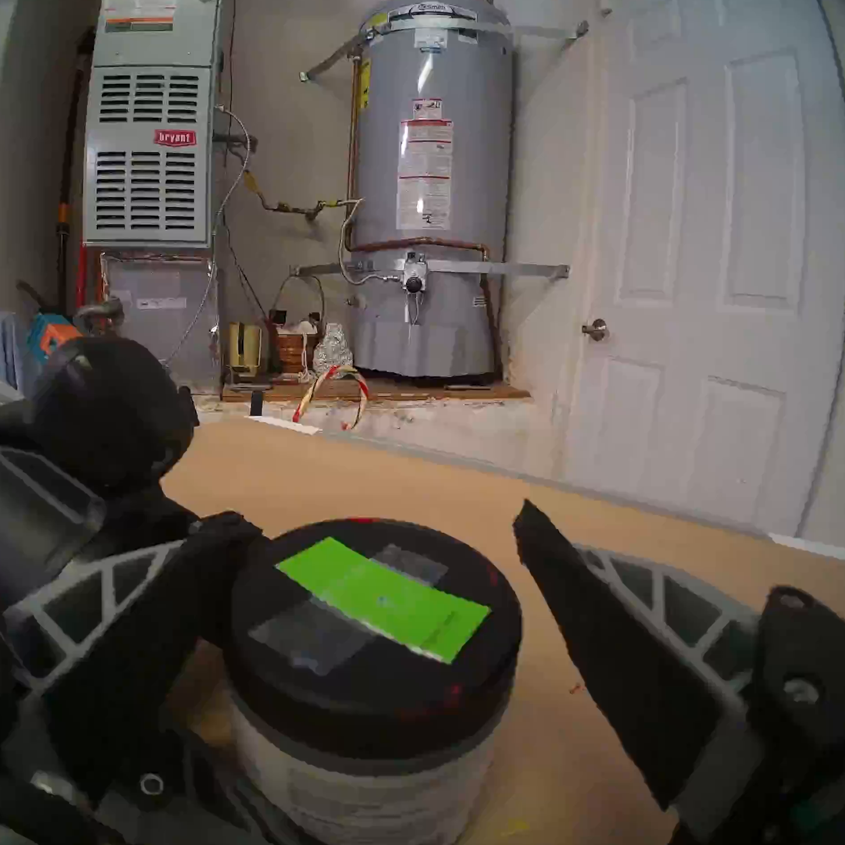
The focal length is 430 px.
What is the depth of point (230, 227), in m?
1.794
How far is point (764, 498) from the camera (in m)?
0.864
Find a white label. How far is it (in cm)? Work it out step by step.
Location: (142, 301)
Edges: (136, 303), (186, 303)
Size in pixels = 186 − 136 = 50 px
True size ≈ 16.2 cm
Distance from the camera = focal length × true size / size in pixels = 430 × 16.2 / 50 = 139.3 cm
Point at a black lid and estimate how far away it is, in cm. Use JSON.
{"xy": [388, 701], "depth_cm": 7.6}
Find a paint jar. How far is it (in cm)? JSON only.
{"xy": [365, 735], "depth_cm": 7.4}
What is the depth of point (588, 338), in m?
1.424
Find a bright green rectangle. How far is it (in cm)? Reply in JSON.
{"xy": [432, 621], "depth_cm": 9.4}
